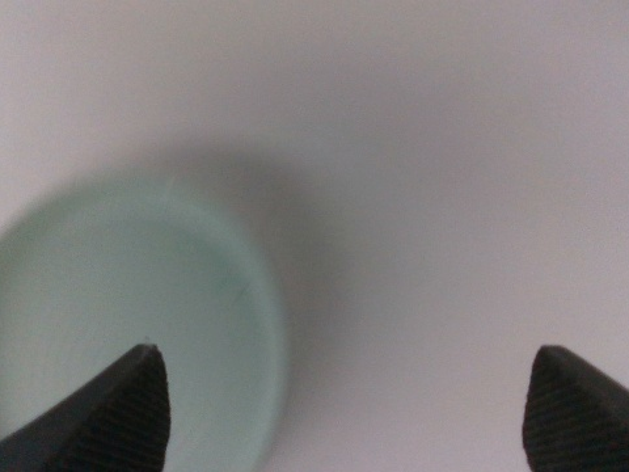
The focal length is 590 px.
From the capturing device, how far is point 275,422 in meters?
0.301

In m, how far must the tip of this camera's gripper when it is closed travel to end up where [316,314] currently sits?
0.187

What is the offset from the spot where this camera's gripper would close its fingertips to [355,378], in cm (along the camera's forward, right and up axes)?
(18.1, 1.4, -4.0)

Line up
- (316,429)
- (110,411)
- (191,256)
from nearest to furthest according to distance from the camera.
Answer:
(110,411) → (316,429) → (191,256)

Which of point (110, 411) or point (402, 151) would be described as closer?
point (110, 411)

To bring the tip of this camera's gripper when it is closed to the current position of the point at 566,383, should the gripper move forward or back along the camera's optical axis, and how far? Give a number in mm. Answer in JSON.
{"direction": "back", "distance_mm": 18}

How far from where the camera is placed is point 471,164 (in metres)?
0.309

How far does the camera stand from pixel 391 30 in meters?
0.331

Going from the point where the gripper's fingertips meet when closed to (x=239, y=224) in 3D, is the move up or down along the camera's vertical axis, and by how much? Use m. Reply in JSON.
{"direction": "up", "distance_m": 0.037}

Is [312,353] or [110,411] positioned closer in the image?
[110,411]

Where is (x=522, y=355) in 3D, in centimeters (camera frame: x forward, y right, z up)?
(29.1, 10.2, -5.9)

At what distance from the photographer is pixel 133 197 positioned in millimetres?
329

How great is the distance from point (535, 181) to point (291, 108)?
5.35 inches

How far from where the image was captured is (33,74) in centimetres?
36.2

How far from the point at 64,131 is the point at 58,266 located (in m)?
0.081

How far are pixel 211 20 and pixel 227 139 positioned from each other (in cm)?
7.4

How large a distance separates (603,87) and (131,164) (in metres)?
0.258

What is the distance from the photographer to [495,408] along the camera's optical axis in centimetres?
29.0

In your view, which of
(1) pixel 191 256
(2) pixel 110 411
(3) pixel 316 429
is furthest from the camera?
(1) pixel 191 256

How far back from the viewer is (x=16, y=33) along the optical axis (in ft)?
1.207

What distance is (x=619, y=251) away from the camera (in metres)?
0.290

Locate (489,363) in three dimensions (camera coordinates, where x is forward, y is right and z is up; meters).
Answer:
(0.293, 0.086, -0.063)

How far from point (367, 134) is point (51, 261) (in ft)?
0.625

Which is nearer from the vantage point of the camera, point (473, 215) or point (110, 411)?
point (110, 411)

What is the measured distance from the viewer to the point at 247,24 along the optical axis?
34.4 centimetres

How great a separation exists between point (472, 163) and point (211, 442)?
0.197 meters

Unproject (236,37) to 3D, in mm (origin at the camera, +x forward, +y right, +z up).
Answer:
(344, -45, 115)
